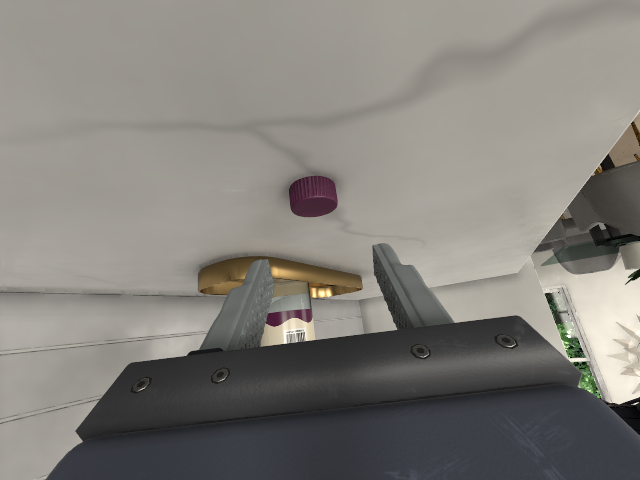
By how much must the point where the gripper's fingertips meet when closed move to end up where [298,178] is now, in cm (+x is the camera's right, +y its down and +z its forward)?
(-1.5, -5.6, 1.4)

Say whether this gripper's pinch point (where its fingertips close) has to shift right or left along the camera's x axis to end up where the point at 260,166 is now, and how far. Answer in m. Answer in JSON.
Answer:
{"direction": "left", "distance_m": 0.037}

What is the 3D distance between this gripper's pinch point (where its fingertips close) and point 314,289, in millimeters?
482

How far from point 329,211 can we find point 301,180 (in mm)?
32

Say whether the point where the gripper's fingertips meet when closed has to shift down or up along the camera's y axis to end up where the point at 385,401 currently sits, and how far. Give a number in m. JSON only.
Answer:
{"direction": "down", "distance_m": 0.019}

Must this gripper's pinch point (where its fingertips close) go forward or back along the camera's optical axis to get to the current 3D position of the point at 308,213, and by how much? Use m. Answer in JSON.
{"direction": "forward", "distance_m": 0.030}

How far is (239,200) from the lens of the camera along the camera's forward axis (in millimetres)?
196

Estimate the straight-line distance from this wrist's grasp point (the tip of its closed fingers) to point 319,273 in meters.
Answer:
0.270

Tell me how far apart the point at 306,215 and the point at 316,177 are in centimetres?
3.2

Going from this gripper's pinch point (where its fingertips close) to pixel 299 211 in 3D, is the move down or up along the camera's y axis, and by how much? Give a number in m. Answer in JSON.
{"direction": "up", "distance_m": 0.036}

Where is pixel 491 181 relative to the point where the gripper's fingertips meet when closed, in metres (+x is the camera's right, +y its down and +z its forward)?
(0.137, -0.063, 0.054)

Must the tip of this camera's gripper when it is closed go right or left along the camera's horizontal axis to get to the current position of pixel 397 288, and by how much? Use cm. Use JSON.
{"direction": "right", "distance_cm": 3.2}

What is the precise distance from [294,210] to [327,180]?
30 mm

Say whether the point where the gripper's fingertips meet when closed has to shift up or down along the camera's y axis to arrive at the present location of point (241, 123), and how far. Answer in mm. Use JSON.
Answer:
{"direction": "up", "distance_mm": 70}

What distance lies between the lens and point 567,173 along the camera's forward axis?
22.0cm

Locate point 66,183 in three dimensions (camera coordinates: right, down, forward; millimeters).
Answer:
(-144, -32, 152)

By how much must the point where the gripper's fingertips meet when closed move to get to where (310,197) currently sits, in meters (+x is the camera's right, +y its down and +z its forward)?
(-0.007, -0.043, 0.008)

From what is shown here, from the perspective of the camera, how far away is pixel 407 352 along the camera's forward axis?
2.61 inches

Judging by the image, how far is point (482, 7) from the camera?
0.292 feet

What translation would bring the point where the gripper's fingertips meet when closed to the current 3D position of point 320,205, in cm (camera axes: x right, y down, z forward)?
(-0.1, -3.9, 2.0)
